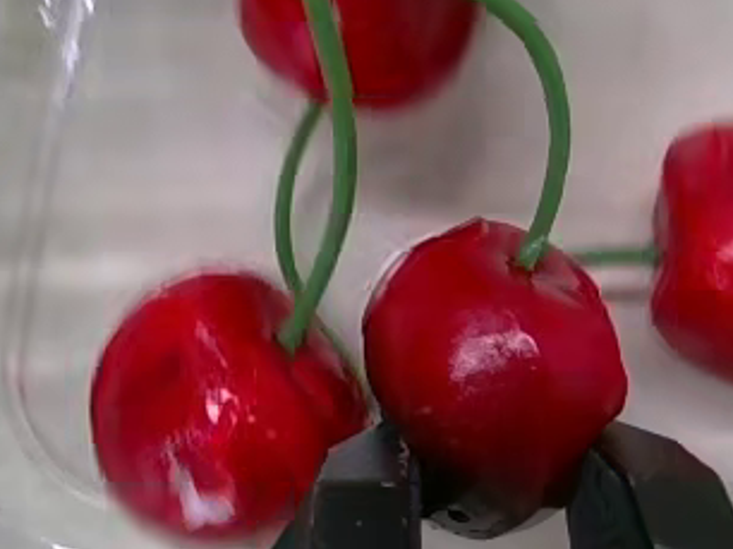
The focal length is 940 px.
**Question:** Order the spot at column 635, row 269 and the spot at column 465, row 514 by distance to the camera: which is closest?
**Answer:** The spot at column 465, row 514.

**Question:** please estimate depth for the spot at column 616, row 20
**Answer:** Approximately 122 millimetres.

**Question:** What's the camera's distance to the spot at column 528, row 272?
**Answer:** Approximately 91 millimetres.

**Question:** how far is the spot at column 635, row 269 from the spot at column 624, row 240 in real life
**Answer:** Approximately 4 millimetres.

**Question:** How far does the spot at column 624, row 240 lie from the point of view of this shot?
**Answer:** Approximately 120 millimetres.

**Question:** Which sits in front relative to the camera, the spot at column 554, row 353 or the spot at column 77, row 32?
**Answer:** The spot at column 554, row 353.

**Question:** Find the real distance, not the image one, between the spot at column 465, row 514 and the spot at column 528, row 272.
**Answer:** Approximately 25 millimetres.

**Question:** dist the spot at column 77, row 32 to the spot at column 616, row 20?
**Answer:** Approximately 69 millimetres.

